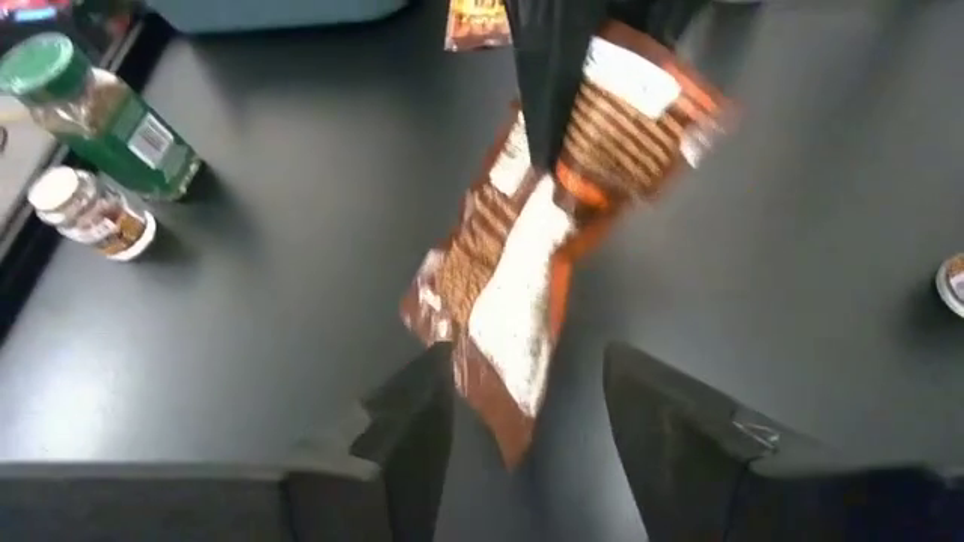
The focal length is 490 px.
Operator: In the camera's view, which way would the brown packet at (476, 29) need to slide to line up with the green-capped jar: right or left?
Robot: Left
Operator: If this photo were mirrored horizontally, would the brown packet at (476, 29) appear to the left or right of the green-capped jar?
Robot: Left
